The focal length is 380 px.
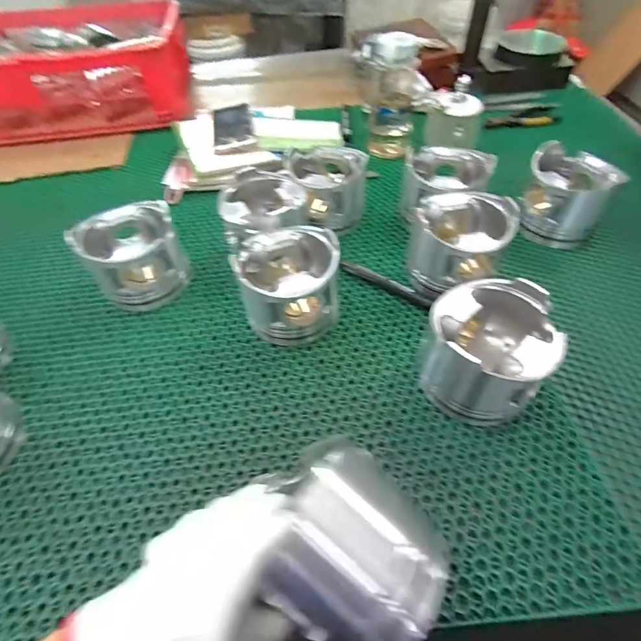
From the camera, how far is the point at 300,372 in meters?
0.420

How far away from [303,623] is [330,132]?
72.6 centimetres

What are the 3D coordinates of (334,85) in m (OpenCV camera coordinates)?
(0.033, -0.559, 0.905)

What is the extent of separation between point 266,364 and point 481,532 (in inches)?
10.17

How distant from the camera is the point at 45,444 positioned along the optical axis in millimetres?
379

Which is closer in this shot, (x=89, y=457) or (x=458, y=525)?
(x=458, y=525)

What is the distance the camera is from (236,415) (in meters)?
0.391

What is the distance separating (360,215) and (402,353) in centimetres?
24.6

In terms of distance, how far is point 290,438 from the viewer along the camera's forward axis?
0.375 m

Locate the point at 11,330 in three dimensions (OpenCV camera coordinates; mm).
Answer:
(-377, 12, 463)

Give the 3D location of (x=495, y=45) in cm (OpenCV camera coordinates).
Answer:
(39.2, -61.7, 85.1)

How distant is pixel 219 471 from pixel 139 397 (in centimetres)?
12.7

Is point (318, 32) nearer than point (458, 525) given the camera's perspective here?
No

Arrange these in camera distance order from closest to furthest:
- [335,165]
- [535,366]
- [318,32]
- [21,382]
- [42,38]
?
1. [535,366]
2. [21,382]
3. [335,165]
4. [42,38]
5. [318,32]

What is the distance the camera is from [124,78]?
0.741 meters

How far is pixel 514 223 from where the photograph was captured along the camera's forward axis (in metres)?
0.418

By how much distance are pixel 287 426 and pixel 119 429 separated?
6.77 inches

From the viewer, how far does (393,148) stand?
0.704m

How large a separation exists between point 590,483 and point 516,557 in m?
0.098

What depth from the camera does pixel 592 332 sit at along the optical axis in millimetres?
437

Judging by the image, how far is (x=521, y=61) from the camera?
0.848 metres

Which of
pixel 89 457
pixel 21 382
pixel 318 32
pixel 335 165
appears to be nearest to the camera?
pixel 89 457

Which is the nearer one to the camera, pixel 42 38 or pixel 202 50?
pixel 42 38
